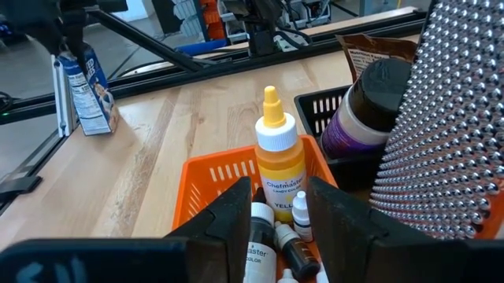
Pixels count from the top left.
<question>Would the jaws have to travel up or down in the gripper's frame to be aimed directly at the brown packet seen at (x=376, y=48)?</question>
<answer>In the gripper's frame, pointing straight at the brown packet seen at (x=376, y=48) requires the gripper to move up.</answer>
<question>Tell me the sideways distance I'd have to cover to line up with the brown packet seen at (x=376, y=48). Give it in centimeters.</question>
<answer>About 8.6 cm right.</answer>
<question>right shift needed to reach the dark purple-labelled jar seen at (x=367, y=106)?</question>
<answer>Yep.</answer>
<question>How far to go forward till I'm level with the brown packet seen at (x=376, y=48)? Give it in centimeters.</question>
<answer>11.7 cm in the pointing direction.</answer>
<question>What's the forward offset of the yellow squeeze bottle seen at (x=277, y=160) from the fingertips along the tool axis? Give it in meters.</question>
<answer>0.061 m.</answer>
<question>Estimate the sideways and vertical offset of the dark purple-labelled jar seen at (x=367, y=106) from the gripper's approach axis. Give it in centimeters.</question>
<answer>Move the gripper 6.2 cm right and 2.1 cm up.</answer>
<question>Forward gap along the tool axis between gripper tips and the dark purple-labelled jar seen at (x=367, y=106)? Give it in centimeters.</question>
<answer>About 6.4 cm, forward only.</answer>
